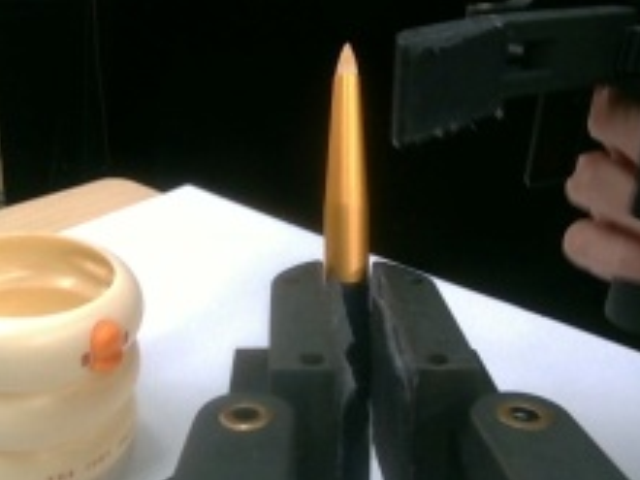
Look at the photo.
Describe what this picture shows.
A black gripper holds a slim, pointed gold object upright over a white surface, with a cream ridged pot on the left and a hand with another dark device on the right.
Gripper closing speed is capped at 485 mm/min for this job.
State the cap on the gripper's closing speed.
The gripper's closing speed is capped at 485 mm/min.
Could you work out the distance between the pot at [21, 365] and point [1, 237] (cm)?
about 8.5 centimeters
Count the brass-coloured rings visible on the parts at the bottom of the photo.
Two
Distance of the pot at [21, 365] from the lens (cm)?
about 23.6 centimeters
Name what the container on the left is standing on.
A white surface
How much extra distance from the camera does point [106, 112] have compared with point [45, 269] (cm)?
about 119.3 centimeters
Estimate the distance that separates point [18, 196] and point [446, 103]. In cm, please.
about 146.1 centimeters
